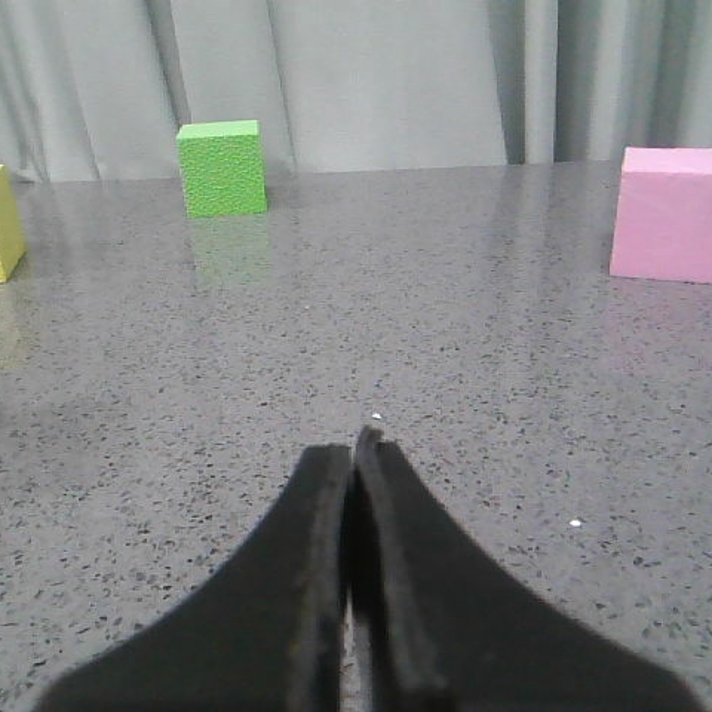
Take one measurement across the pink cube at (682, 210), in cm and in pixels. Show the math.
Physical size ~ 7.4 cm
Opposite edges: (675, 279), (690, 149)
Apparent size = sqrt((690 - 675)**2 + (279 - 149)**2) = 131 px
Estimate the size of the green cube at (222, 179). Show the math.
Physical size ~ 7.3 cm
Opposite edges: (217, 121), (225, 214)
Apparent size = sqrt((225 - 217)**2 + (214 - 121)**2) = 93 px
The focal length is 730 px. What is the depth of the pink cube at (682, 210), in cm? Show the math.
Distance from the camera = focal length * physical size / apparent size = 730 * 7.4 / 131 = 41.2 cm
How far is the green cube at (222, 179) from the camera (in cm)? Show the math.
Distance from the camera = focal length * physical size / apparent size = 730 * 7.3 / 93 = 57.3 cm
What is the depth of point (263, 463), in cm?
26.4
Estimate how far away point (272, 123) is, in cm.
65.9
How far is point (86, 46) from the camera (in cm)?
63.9
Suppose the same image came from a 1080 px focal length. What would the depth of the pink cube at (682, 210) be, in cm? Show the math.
Distance from the camera = focal length * physical size / apparent size = 1080 * 7.4 / 131 = 61.0 cm
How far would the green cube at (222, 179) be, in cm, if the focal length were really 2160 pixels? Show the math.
Distance from the camera = focal length * physical size / apparent size = 2160 * 7.3 / 93 = 169.5 cm
